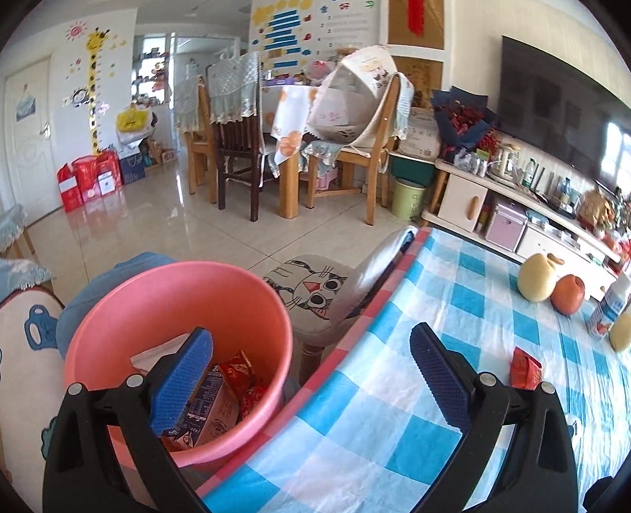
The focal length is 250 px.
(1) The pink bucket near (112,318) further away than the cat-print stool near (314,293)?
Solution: No.
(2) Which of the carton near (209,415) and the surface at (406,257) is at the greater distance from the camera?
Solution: surface at (406,257)
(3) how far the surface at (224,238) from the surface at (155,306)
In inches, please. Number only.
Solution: 41.9
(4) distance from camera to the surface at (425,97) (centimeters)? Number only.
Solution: 129.6
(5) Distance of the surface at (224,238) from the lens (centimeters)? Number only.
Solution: 125.4
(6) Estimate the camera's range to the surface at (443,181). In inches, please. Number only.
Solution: 49.7
